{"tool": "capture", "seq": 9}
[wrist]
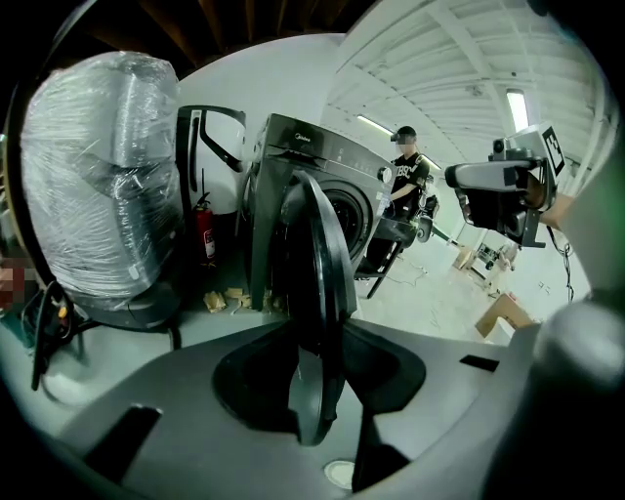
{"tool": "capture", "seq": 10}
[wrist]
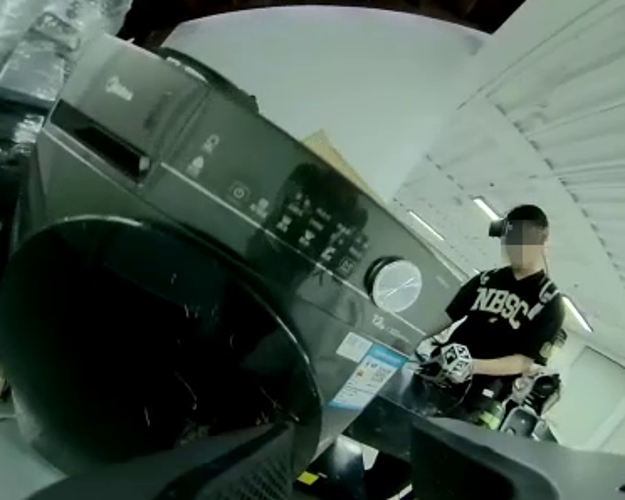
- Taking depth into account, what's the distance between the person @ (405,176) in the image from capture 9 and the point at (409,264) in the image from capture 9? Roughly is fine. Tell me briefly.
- roughly 180 centimeters
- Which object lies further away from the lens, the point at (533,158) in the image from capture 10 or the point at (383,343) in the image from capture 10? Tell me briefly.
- The point at (533,158) in the image from capture 10 is the more distant one.
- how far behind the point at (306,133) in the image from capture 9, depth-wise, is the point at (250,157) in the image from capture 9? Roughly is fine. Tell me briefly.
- I'd say 79 centimeters.
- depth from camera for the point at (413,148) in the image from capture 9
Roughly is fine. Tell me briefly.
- 100 centimeters.
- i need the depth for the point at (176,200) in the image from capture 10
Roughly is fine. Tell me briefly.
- Approximately 25 centimeters.
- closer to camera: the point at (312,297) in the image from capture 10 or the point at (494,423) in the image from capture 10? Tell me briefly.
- That would be the point at (312,297) in the image from capture 10.
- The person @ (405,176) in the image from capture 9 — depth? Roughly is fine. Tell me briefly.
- Depth: 112 centimeters.
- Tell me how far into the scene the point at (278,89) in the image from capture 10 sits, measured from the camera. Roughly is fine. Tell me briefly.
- Close to 138 centimeters.
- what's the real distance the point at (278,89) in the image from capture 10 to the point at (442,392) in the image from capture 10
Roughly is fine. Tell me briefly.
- My estimate is 168 centimeters.
